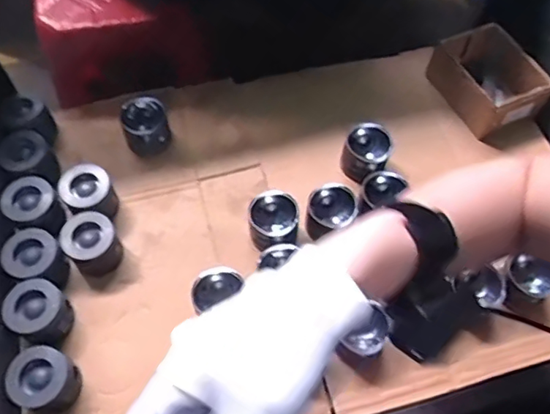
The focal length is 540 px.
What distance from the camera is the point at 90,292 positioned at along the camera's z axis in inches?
35.34

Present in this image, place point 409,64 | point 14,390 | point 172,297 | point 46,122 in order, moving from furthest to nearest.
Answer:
point 409,64, point 46,122, point 172,297, point 14,390

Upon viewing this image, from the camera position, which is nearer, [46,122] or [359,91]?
[46,122]

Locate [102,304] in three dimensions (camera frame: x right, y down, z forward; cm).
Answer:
(-28.4, 16.0, 89.2)

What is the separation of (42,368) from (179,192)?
374 millimetres

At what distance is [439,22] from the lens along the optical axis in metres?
1.373

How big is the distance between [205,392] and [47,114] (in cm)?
91.1

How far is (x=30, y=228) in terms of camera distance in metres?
0.877

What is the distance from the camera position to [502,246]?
387mm

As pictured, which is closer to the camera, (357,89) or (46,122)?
(46,122)

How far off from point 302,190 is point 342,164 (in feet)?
0.293

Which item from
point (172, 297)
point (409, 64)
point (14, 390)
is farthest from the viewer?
point (409, 64)

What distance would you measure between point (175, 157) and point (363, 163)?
0.362 meters

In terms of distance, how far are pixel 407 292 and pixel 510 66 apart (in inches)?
35.38

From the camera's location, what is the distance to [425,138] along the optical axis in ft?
3.529

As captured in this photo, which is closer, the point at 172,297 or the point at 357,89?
the point at 172,297

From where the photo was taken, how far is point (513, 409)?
0.471 m

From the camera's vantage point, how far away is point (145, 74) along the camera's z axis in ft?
3.800

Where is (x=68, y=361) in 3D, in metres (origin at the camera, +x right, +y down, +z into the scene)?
(-0.303, 0.226, 0.797)

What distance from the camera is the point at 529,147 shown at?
3.354 ft

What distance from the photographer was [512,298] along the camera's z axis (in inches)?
34.57

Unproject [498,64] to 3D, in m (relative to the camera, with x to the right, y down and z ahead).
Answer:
(0.452, -0.287, 1.098)

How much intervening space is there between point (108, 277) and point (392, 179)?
1.679 feet
